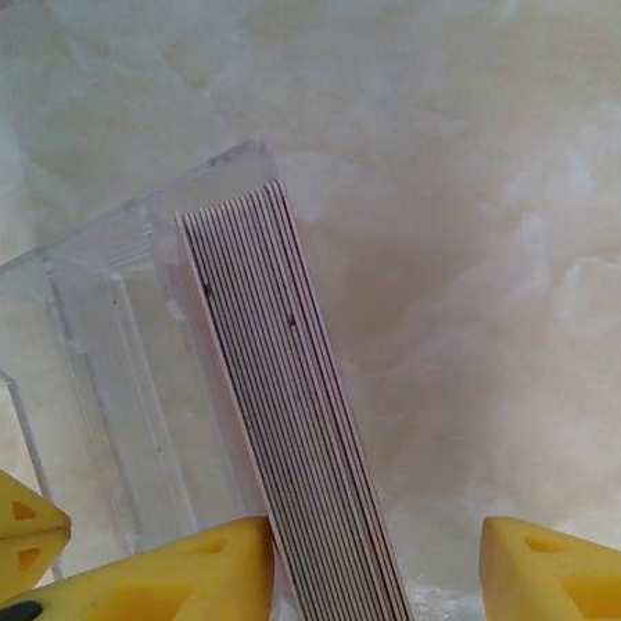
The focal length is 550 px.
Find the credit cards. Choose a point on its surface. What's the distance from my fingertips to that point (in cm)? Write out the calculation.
Where the fingertips would meet: at (379, 544), depth ~ 9.3 cm
Credit cards: at (279, 416), depth ~ 9.1 cm
Ahead = object depth - fingertip depth = 9.1 - 9.3 = -0.2 cm
Right of the fingertips ~ -1.7 cm
Down from the fingertips ~ -2.2 cm
Straight-line distance = sqrt(ahead**2 + right**2 + down**2) = sqrt((-0.2)**2 + (-1.7)**2 + (-2.2)**2) = 2.8 cm
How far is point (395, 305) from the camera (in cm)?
16.5
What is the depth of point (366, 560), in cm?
9.1
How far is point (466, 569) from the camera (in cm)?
16.8
